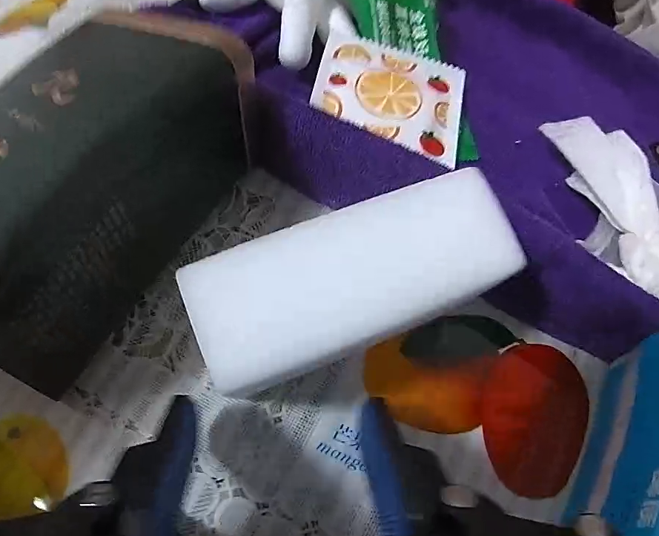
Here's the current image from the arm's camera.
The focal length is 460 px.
nearer the camera, the point at (x=84, y=447) or the point at (x=465, y=44): point at (x=84, y=447)
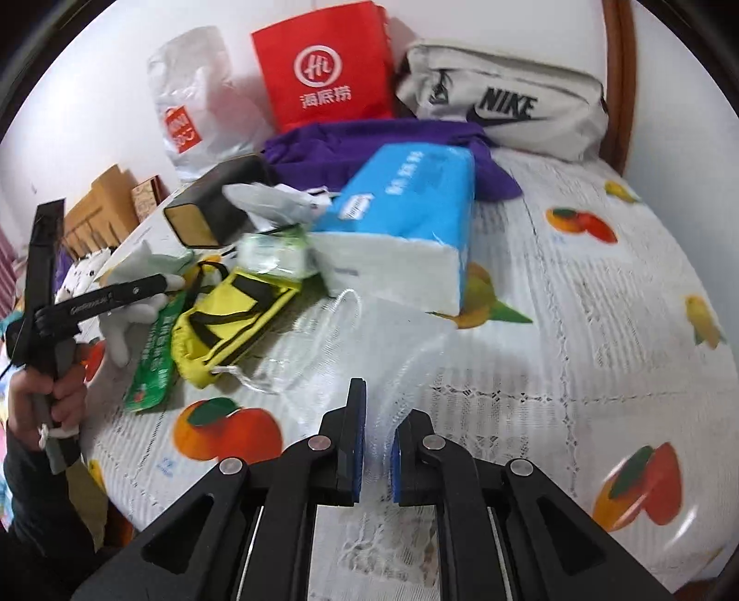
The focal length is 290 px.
nearer the camera, the point at (x=202, y=341) or the point at (x=345, y=465): point at (x=345, y=465)
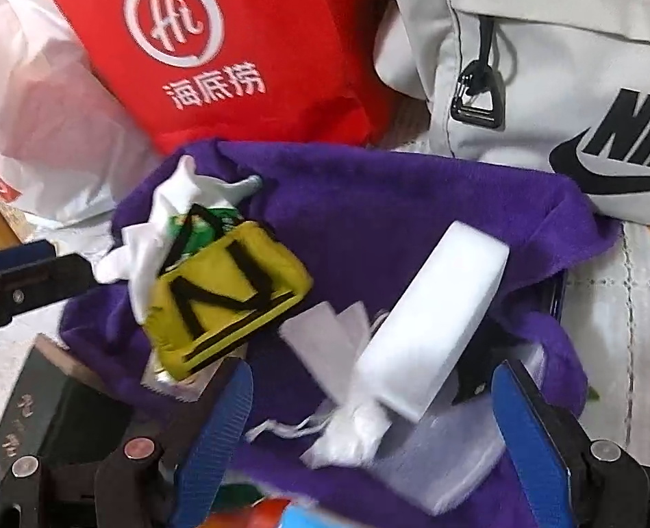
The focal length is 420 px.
nearer the camera, the point at (x=593, y=374) or the point at (x=296, y=286): point at (x=593, y=374)
